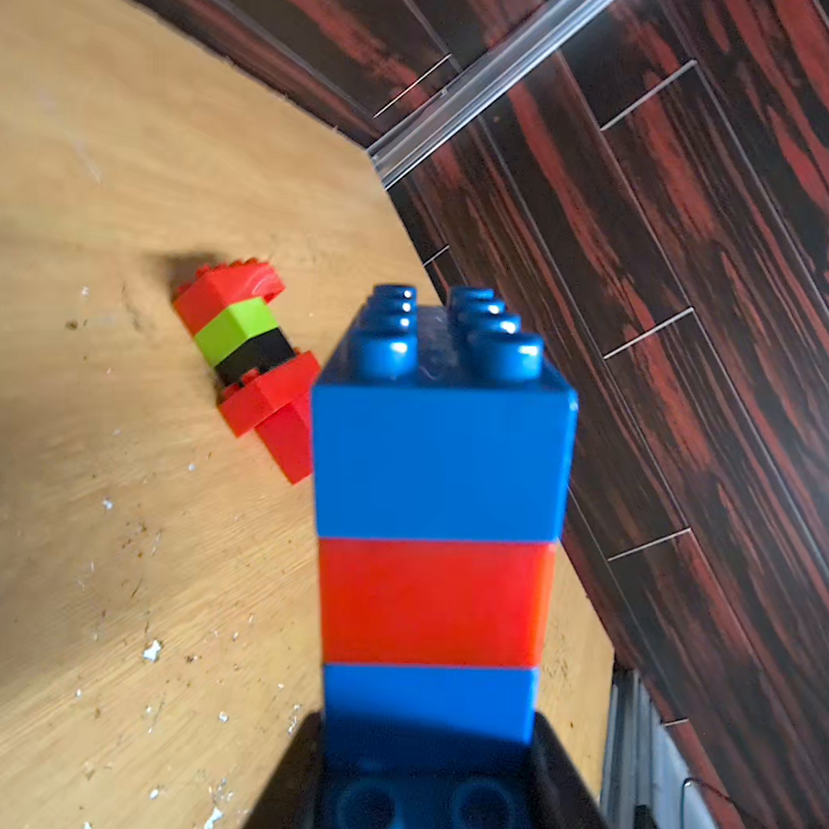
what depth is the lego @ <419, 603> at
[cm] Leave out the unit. 7.5
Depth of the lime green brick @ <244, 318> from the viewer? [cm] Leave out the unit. 29.6
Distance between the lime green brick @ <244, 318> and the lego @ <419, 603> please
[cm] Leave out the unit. 25.3
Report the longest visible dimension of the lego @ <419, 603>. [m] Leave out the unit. 0.032
